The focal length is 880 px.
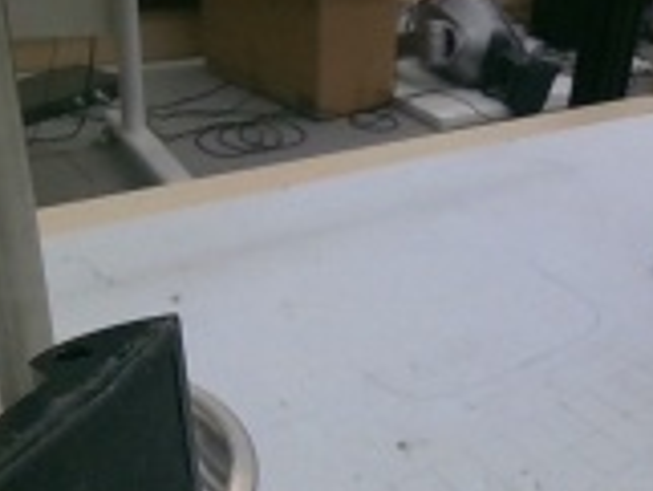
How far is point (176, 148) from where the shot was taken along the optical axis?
2.242m

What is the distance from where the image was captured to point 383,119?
8.143 ft

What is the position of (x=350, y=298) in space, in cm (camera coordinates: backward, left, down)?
(-47.7, -1.4, 2.8)

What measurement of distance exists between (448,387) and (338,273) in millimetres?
116

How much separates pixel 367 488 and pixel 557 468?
0.267 ft

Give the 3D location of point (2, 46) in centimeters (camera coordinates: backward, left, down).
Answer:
(-27.2, 8.7, -5.4)

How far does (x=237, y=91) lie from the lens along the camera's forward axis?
2.623m

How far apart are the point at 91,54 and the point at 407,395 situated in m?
2.232

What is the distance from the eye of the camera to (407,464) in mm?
359

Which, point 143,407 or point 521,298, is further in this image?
point 521,298

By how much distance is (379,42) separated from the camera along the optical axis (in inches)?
96.50

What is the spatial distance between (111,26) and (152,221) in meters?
1.617

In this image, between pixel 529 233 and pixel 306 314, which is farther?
pixel 529 233

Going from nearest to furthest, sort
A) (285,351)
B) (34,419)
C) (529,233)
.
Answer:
1. (34,419)
2. (285,351)
3. (529,233)

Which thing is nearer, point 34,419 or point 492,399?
point 34,419

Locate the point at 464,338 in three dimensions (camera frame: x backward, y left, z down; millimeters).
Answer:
(-445, -70, 47)

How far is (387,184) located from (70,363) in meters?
0.537

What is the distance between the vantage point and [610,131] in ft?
2.442

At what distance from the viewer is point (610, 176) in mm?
650

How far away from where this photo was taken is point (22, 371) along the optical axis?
31.5 cm

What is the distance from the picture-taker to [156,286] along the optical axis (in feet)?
1.579

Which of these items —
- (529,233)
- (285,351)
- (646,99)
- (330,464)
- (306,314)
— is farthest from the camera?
(646,99)

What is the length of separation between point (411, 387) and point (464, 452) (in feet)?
0.162
